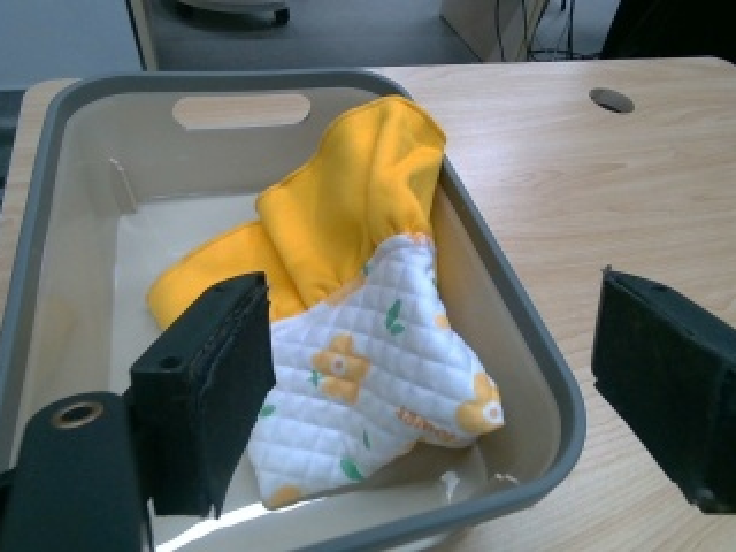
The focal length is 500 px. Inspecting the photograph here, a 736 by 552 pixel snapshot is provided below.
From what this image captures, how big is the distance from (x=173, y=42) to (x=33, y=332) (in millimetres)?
1613

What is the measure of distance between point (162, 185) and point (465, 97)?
0.993 ft

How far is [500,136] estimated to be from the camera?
0.449 metres

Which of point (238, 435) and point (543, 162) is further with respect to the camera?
point (543, 162)

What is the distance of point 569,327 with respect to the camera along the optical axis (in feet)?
1.034

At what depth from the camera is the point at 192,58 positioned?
1503 mm

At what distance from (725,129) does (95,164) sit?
0.584m

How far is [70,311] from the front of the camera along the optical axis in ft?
0.728

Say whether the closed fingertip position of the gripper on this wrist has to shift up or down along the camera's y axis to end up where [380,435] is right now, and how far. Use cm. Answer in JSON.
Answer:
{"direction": "down", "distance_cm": 5.9}

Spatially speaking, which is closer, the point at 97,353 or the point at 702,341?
the point at 702,341

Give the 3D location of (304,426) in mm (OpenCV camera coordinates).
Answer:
(-28, 68, 226)

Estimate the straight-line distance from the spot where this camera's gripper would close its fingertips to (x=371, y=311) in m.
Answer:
0.112

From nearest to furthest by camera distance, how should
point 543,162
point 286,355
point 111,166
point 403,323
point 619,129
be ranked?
point 403,323, point 286,355, point 111,166, point 543,162, point 619,129

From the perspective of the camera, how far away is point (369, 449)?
0.213 metres

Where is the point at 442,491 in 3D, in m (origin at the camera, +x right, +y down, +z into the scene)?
(0.036, 0.102, 0.235)

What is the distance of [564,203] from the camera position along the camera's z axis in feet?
1.304

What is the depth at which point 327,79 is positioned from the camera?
0.312 meters

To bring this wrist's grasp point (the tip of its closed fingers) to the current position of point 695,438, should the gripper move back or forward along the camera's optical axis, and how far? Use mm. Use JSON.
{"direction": "back", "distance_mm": 42}

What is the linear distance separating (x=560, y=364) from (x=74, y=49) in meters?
1.428

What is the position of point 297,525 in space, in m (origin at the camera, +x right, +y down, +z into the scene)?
(-0.031, 0.110, 0.220)

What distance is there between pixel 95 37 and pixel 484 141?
3.874 ft

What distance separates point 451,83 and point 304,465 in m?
0.412

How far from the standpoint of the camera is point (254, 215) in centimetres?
34.2

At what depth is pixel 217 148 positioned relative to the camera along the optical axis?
1.069 feet

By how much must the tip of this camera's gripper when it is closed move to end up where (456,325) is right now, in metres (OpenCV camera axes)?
(0.032, 0.018, 0.139)

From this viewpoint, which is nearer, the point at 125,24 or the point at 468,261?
the point at 468,261

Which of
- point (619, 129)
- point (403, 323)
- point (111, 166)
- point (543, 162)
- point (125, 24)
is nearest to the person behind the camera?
point (403, 323)
